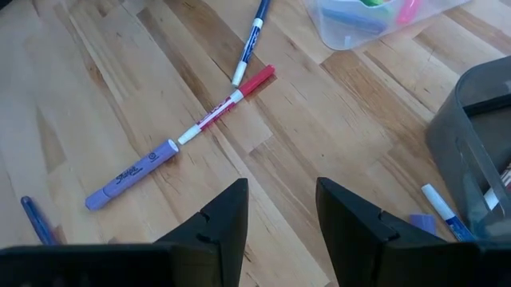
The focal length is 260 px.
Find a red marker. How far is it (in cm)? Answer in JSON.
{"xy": [261, 76], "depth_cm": 29.2}
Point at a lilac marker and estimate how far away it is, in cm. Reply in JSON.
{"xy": [168, 150], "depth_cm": 28.5}
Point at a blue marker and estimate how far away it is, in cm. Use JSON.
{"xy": [258, 30], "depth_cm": 31.2}
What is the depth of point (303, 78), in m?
0.288
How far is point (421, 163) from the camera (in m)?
0.239
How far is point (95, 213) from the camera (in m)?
0.299
